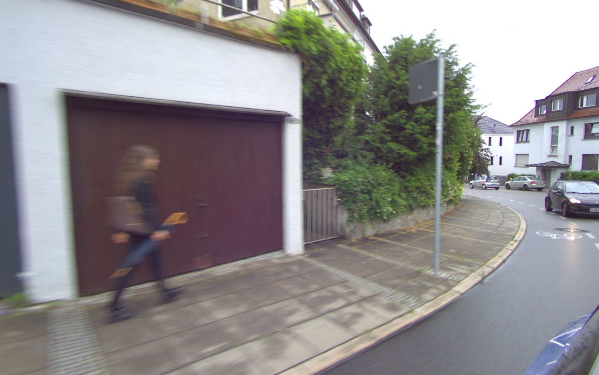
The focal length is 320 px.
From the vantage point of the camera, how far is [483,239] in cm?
763

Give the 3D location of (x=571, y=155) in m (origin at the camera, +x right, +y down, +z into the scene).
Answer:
(29.22, -3.26, 34.68)

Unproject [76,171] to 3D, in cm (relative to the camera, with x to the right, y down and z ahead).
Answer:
(-248, -17, 360)

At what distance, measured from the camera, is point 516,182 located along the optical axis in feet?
116

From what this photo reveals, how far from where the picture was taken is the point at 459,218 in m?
10.6

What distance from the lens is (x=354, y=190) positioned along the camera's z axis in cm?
642

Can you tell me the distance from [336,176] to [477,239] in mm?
3732

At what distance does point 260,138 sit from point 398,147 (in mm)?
3926

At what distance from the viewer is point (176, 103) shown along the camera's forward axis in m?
3.98

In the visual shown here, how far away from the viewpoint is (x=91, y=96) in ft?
11.2

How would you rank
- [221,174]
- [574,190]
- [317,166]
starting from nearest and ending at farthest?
[221,174] < [317,166] < [574,190]

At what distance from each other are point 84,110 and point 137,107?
0.55 metres

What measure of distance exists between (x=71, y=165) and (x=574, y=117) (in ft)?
145

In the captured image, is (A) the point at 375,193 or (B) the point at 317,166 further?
(B) the point at 317,166

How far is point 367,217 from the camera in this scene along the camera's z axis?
6969 mm

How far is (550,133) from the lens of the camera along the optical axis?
36.8m

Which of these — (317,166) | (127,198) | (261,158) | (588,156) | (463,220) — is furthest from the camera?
(588,156)

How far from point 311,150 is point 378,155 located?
1905mm

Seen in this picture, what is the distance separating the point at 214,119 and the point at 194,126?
0.31 m

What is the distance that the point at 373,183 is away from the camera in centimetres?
699

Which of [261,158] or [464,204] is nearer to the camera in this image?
[261,158]

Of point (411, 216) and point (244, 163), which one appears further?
point (411, 216)

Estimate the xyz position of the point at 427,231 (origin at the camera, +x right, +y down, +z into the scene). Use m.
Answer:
(3.21, 1.06, 8.10)
